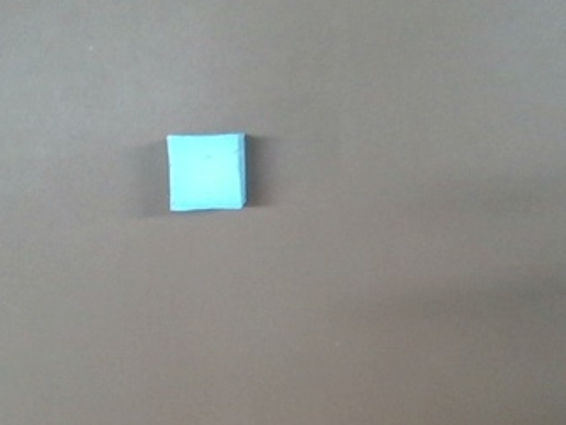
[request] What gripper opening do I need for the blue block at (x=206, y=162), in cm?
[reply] About 6.0 cm.
